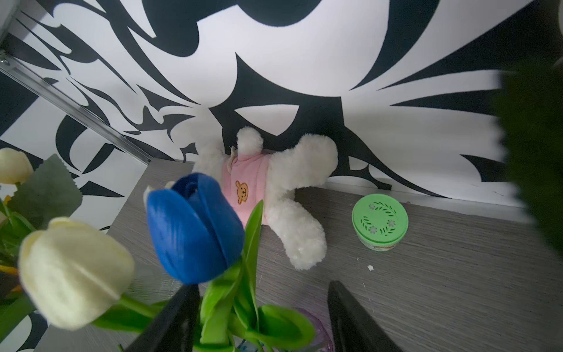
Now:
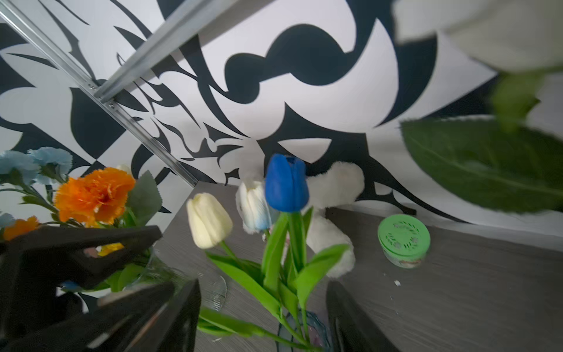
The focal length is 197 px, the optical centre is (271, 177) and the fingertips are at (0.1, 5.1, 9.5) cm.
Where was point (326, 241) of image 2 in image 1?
[294, 231]
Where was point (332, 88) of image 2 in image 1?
[298, 32]
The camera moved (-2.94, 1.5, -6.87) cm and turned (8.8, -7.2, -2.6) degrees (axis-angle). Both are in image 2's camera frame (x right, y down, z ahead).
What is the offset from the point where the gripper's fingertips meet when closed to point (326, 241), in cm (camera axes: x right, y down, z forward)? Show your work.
Match in image 1: (294, 231)
Lens distortion: small
Corrected for the turn = (294, 231) rotated by (-8.8, 7.2, 2.6) degrees = (318, 269)
Shift in y = 269 - 241 = 28 px
Pixels from centre = 269 - 177 = 92 px
Depth = (focal length * move down - pixels from centre * move ahead) / shift = (197 * 1.5 - 92 * (-6.87)) / 28 = (295.5 - (-632.04)) / 28 = 927.54 / 28 = 33.1 cm
Right of the camera: about 9.3 cm
Down from the camera: about 10.1 cm
Offset = (right, down, depth) - fingertips = (9.3, 10.1, 33.1) - (0.1, 5.1, 9.5) = (9.2, 5.0, 23.6) cm
Is that point where the fingertips would close? no
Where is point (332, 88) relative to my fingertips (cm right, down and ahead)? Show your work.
Match in image 1: (298, 32)
Lens distortion: small
Corrected for the turn = (298, 32) rotated by (-8.8, 7.2, 2.6) degrees = (326, 73)
Shift in y = 73 - 88 = -15 px
Pixels from centre = 73 - 177 = -104 px
Depth = (focal length * move down - pixels from centre * move ahead) / shift = (197 * 1.5 - (-104) * (-6.87)) / (-15) = (295.5 - 714.48) / (-15) = -418.98 / (-15) = 27.9 cm
Right of the camera: about 8.8 cm
Down from the camera: about -11.8 cm
Offset = (right, down, depth) - fingertips = (8.8, -11.8, 27.9) - (0.1, 5.1, 9.5) = (8.7, -16.9, 18.4) cm
Is that point where the fingertips would close? no
